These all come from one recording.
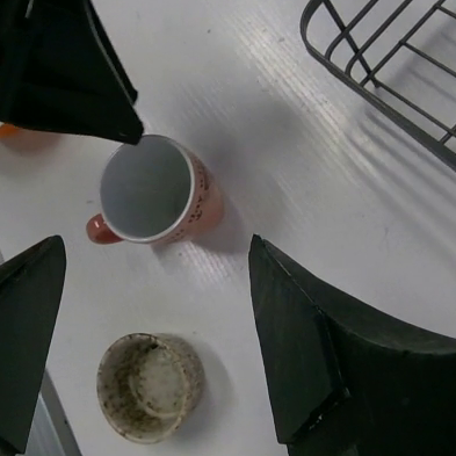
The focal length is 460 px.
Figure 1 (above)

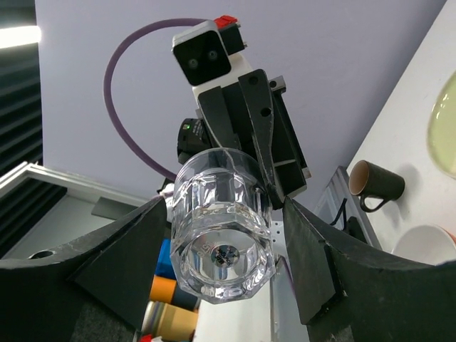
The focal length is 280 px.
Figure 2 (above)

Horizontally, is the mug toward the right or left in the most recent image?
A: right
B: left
A
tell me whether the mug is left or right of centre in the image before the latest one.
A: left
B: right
A
